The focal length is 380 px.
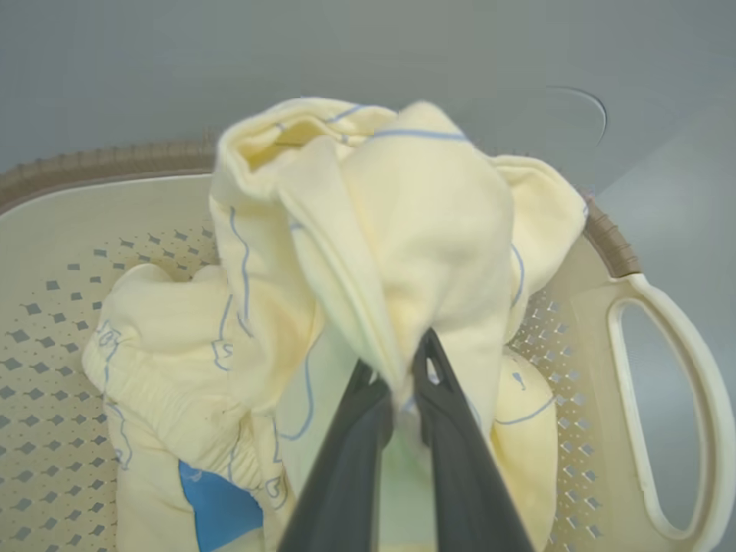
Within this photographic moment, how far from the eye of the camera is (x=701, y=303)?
0.312 meters

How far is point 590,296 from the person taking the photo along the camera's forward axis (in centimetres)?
15.4

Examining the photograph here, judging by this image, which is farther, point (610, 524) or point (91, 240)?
point (91, 240)

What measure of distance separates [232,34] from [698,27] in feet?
0.698

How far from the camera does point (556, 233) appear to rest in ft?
0.428

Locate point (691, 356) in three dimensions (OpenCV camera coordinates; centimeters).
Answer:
(11.1, 2.8, 11.7)

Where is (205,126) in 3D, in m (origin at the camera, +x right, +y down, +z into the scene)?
(-0.081, -0.075, 0.198)

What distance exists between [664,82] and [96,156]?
0.278m

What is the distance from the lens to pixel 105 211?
6.21 inches

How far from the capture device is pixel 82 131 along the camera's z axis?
0.192 metres

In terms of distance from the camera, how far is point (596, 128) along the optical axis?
237 millimetres

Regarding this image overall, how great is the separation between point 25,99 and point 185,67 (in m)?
0.073

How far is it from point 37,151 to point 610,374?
0.293 meters

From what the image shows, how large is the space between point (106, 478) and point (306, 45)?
22.2 cm

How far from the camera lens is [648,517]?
124 millimetres

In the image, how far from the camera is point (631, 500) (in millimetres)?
132

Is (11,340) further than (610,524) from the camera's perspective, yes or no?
Yes

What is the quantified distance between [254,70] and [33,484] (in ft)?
0.701

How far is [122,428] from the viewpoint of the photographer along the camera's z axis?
0.171 meters

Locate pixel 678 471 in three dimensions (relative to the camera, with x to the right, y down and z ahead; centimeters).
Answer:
(25.1, 15.9, 27.2)

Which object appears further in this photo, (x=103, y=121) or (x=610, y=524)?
(x=103, y=121)
